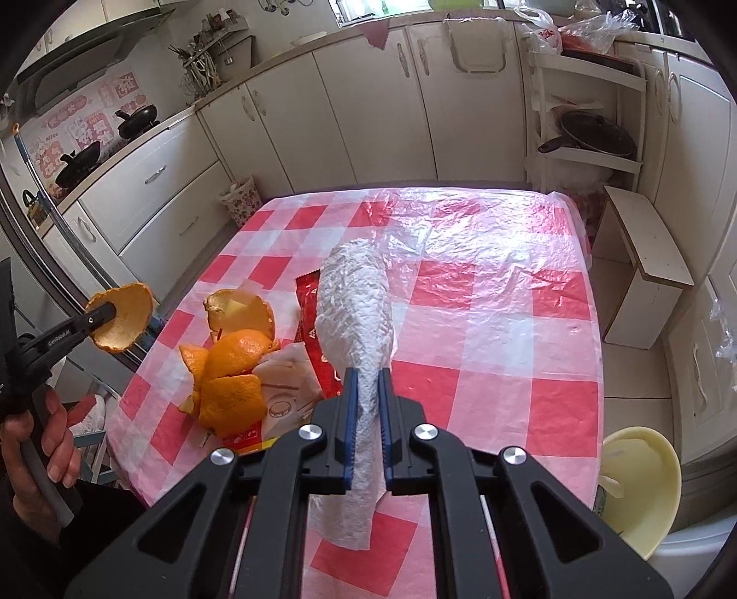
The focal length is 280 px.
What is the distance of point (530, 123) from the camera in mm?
706

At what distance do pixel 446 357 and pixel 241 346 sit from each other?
0.536 ft

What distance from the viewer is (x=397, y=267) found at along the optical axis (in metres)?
0.287

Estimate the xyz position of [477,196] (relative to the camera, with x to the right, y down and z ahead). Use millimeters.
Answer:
(141, -144, 326)

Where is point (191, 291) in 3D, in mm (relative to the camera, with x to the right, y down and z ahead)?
(-268, -26, 370)

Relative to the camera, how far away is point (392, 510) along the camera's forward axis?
146 millimetres

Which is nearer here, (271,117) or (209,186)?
(271,117)

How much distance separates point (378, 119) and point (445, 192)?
821 millimetres

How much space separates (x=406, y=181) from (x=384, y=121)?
288 mm

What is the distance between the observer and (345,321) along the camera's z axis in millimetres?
151

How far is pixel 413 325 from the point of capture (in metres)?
0.237

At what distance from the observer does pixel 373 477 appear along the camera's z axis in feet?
0.354

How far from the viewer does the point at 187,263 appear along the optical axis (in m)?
1.215

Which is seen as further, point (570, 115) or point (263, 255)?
point (570, 115)

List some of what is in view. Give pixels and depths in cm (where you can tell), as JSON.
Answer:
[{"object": "crumpled white paper towel", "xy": [357, 300], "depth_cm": 15.6}, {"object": "red-and-white checked tablecloth", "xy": [484, 332], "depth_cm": 21.3}, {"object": "pale yellow bowl", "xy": [640, 479]}, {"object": "red snack wrapper", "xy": [309, 300], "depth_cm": 25.2}, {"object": "small wooden stool", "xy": [645, 258]}]

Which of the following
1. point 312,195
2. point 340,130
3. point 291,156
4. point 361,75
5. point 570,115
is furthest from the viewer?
point 291,156

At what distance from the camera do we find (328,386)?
0.203 meters

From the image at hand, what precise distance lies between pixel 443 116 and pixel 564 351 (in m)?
0.990
